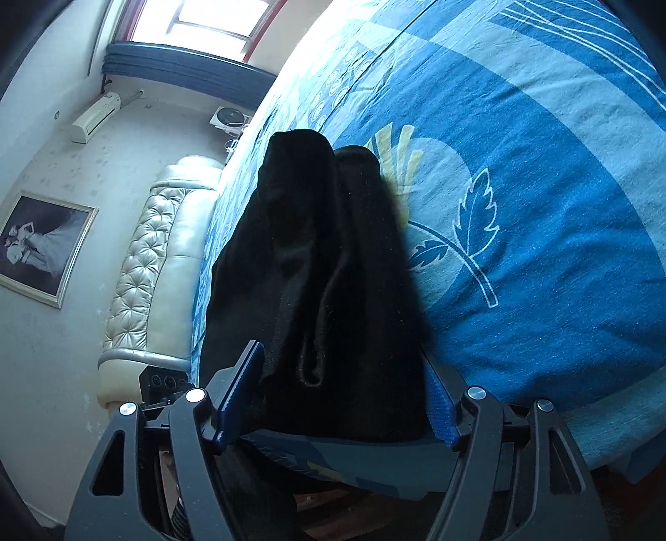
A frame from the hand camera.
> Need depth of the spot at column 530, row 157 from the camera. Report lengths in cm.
The spot at column 530, row 157 sits about 7.1 centimeters away.
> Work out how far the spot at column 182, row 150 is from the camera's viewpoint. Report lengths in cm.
About 198.4 centimeters.
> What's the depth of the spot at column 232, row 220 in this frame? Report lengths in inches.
Estimated at 28.5 inches.
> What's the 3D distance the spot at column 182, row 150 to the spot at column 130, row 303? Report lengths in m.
Looks like 1.741 meters.
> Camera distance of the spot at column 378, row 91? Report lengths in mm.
It's about 176 millimeters away.
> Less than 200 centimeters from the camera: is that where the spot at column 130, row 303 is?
yes
